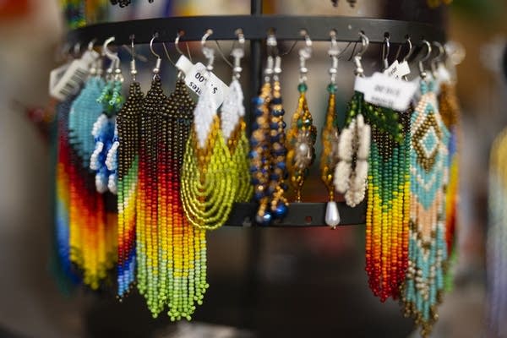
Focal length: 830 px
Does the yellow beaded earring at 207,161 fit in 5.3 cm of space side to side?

Yes.

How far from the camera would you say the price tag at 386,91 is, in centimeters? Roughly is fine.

~39 cm.

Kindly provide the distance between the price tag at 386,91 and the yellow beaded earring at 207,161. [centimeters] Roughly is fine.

~9 cm.

